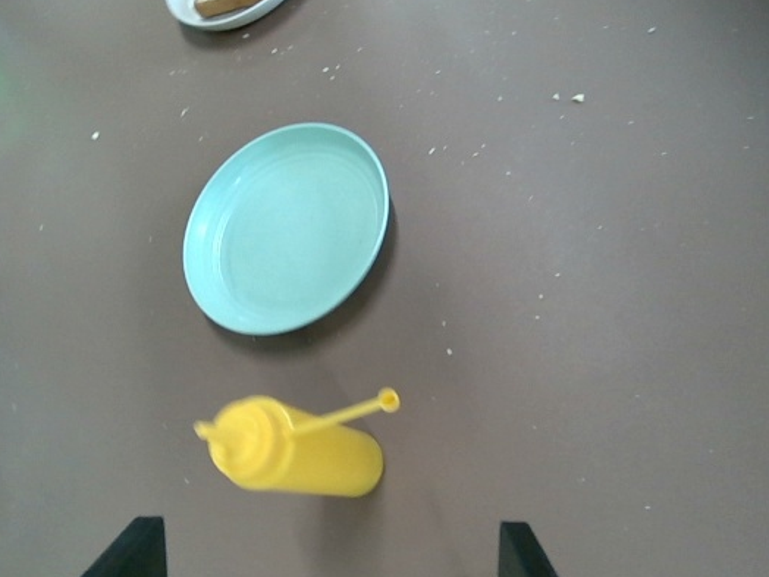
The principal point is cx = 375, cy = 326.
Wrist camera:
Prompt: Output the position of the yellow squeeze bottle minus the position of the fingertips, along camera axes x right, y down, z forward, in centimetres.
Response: [-4.2, 0.0, 12.1]

